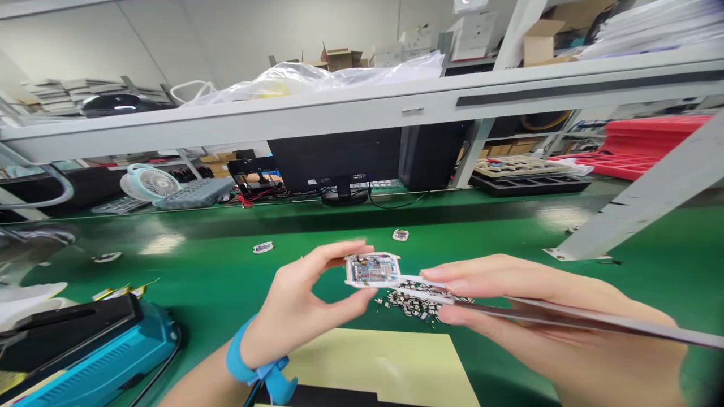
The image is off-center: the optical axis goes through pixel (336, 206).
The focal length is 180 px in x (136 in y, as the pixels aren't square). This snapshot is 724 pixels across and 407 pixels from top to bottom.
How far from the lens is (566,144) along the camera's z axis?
2.283 meters

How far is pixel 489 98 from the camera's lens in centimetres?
19.9

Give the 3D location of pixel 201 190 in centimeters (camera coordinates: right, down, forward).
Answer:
(-67.6, -10.8, 87.6)

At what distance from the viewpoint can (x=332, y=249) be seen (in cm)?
13.8

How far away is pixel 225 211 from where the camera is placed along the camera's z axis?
2.762ft

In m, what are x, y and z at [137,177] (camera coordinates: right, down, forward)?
(-0.857, -0.167, 0.753)

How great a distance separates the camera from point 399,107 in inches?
8.01

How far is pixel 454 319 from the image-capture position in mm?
91

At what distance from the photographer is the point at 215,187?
89.5 centimetres

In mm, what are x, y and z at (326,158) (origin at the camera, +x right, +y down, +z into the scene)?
(-38, -231, 635)

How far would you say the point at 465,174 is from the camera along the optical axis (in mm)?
669

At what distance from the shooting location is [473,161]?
2.048ft
